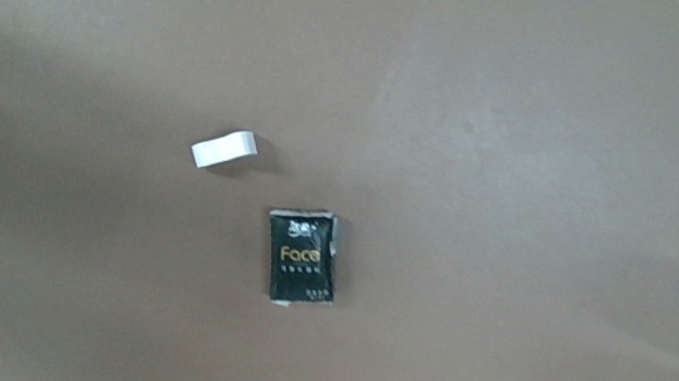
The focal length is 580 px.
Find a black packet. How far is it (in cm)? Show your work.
Pixel: (303, 234)
Opposite edges: (303, 212), (303, 301)
Size in the image = 301 − 212 = 89 px
Actual size ≈ 7.3 cm
Distance = focal length × actual size ÷ size in the image = 580 × 7.3 ÷ 89 = 47.6 cm
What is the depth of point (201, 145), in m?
0.462
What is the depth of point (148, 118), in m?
0.488
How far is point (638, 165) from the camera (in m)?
0.457
